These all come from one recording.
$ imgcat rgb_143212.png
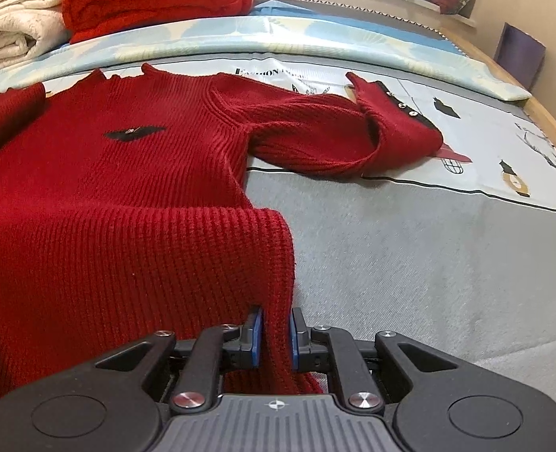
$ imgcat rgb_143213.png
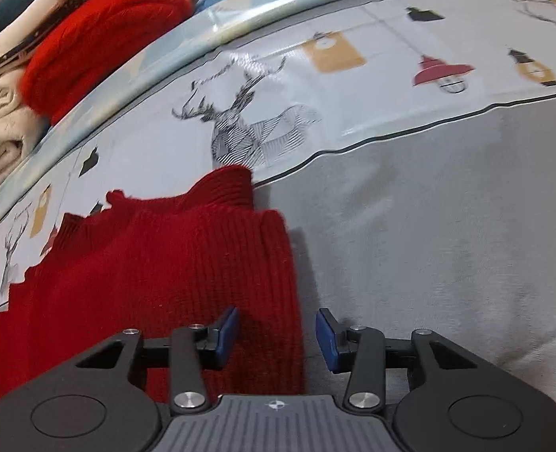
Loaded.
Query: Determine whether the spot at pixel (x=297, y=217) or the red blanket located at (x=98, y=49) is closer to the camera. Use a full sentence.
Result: Of the red blanket located at (x=98, y=49) and the spot at pixel (x=297, y=217), the one nearer the lens is the spot at pixel (x=297, y=217).
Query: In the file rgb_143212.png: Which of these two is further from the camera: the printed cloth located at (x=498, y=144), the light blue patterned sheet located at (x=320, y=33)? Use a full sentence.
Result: Measured from the camera, the farther of the printed cloth located at (x=498, y=144) and the light blue patterned sheet located at (x=320, y=33) is the light blue patterned sheet.
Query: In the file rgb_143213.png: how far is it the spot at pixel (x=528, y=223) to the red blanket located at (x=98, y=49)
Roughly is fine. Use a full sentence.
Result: The 3D distance between the spot at pixel (x=528, y=223) and the red blanket located at (x=98, y=49) comes to 913 millimetres.
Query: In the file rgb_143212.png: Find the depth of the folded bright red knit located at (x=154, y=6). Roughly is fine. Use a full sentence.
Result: Relative to the camera, the folded bright red knit located at (x=154, y=6) sits at a depth of 597 millimetres.
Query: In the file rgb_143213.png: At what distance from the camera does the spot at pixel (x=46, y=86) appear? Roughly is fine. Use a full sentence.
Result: The photo places the spot at pixel (x=46, y=86) at a depth of 604 millimetres.
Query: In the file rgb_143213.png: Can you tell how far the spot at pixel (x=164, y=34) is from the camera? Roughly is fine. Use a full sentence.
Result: The spot at pixel (x=164, y=34) sits 620 millimetres from the camera.
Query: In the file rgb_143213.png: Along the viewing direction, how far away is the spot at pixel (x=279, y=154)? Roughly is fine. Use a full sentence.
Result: The z-distance from the camera to the spot at pixel (x=279, y=154) is 274 millimetres.
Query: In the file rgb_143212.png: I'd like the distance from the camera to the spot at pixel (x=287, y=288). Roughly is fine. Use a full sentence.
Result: The spot at pixel (x=287, y=288) lies at roughly 132 millimetres from the camera.
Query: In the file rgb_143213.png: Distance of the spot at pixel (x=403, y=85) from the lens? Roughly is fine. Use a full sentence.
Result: The spot at pixel (x=403, y=85) lies at roughly 264 millimetres from the camera.
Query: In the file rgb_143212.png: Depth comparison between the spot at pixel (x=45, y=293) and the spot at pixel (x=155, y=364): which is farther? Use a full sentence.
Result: Between the spot at pixel (x=155, y=364) and the spot at pixel (x=45, y=293), the one that lies farther from the camera is the spot at pixel (x=45, y=293).
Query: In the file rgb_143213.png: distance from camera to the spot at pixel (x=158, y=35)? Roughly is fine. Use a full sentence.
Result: In camera coordinates, the spot at pixel (x=158, y=35) has a depth of 621 millimetres.
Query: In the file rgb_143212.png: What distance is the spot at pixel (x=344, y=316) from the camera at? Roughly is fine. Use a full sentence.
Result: The distance from the camera to the spot at pixel (x=344, y=316) is 205 millimetres.
